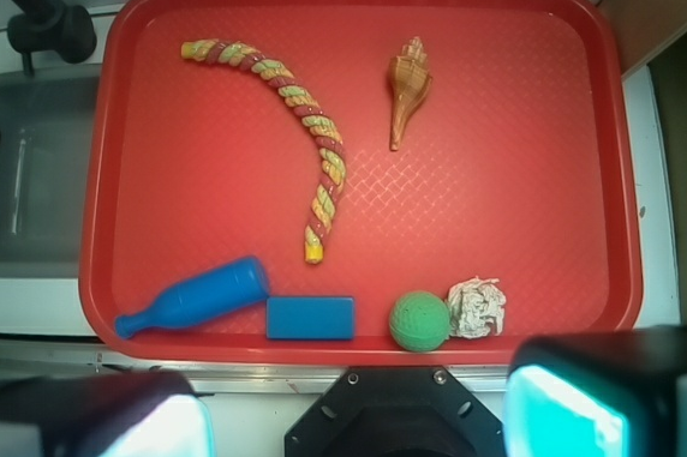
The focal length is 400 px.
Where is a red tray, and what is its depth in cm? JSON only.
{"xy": [609, 181], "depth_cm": 30.5}
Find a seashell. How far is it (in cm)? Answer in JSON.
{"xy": [407, 90], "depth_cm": 30.4}
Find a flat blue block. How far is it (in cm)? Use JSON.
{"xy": [311, 318], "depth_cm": 28.1}
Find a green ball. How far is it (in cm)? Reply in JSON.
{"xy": [420, 320], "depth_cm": 26.9}
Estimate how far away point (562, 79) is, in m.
0.32
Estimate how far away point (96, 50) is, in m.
0.32
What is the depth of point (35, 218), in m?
0.31
